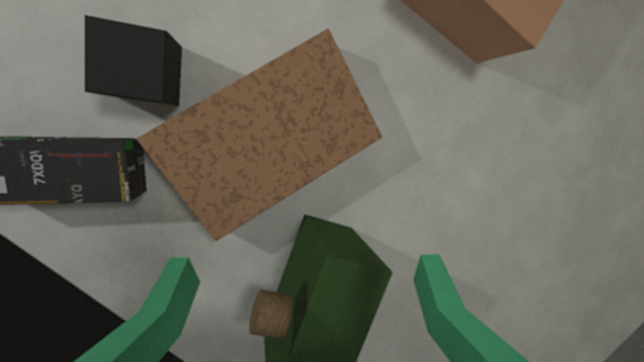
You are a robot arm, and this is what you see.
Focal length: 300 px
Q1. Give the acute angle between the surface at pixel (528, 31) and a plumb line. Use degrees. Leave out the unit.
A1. 89

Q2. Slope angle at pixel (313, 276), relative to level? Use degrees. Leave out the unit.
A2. 89

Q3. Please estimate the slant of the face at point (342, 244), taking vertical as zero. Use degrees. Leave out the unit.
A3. 0

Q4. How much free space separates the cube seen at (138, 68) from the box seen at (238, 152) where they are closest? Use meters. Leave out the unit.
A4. 0.007

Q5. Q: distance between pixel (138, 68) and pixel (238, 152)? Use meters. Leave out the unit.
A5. 0.070

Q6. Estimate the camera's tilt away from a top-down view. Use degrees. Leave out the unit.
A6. 17

